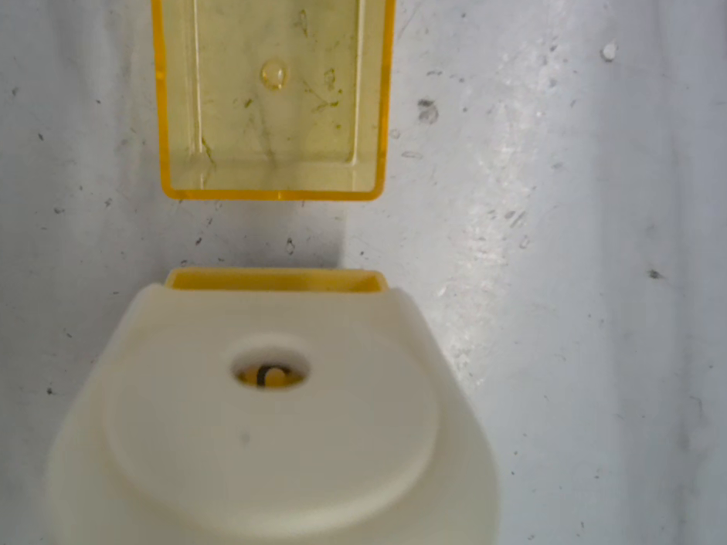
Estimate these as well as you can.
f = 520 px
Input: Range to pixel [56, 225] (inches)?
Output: roughly 4.7 inches
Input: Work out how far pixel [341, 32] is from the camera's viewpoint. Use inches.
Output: roughly 4.7 inches
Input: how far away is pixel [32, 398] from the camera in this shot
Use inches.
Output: roughly 5.2 inches
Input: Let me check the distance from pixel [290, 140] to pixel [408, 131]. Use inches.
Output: roughly 1.1 inches
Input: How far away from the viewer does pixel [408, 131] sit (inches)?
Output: roughly 5.0 inches
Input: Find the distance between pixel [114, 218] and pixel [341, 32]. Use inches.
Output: roughly 2.8 inches
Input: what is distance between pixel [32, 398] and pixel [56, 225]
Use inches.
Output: roughly 1.9 inches
